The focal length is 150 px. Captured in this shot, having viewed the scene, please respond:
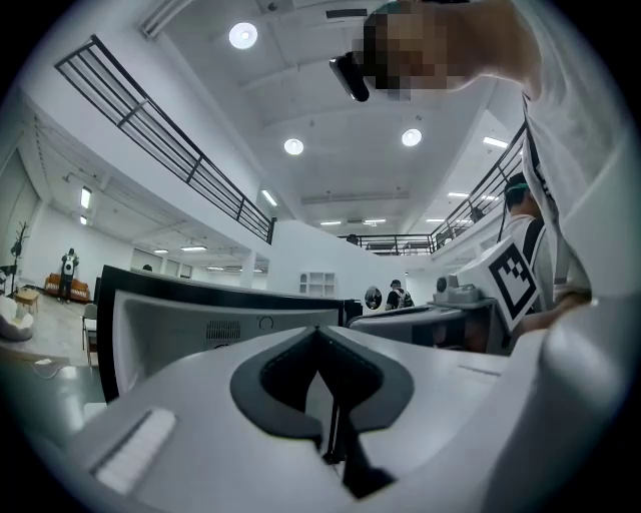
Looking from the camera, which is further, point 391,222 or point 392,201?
point 391,222

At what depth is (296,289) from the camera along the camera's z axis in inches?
162.88

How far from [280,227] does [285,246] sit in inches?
31.52

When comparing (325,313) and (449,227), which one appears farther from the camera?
(449,227)

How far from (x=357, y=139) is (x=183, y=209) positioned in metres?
5.072

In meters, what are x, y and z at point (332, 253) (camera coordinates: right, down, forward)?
(0.486, 0.076, 4.349)

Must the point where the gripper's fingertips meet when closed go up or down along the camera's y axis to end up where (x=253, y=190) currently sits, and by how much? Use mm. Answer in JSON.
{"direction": "up", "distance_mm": 1985}

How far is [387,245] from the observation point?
6038 millimetres

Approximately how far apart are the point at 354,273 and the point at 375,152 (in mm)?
4182

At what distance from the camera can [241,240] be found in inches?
141.03

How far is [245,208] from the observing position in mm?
3990

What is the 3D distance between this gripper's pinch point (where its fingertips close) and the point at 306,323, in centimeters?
29.4

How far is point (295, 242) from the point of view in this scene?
4.749 metres

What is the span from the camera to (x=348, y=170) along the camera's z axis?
17.654 feet

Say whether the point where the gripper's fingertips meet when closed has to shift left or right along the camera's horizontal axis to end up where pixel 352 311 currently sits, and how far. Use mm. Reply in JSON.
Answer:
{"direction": "right", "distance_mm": 76}

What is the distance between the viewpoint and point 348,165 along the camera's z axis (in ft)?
16.919

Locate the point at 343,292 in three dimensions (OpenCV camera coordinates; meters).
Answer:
(0.743, 1.093, 3.921)

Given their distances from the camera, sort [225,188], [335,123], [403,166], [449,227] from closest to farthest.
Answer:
[225,188]
[335,123]
[449,227]
[403,166]

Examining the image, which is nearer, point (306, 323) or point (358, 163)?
point (306, 323)

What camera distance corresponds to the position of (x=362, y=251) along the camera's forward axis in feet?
13.867

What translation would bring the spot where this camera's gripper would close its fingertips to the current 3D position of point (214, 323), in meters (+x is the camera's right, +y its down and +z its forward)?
(-0.260, 0.128, 0.207)

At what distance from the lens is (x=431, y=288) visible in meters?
5.241

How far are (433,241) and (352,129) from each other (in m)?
5.274

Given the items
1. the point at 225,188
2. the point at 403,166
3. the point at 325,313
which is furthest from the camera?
the point at 403,166

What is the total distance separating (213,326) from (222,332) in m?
0.029

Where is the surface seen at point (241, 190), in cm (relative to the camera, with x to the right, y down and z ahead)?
(-205.3, -169.8, 381.9)

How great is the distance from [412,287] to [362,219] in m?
4.575
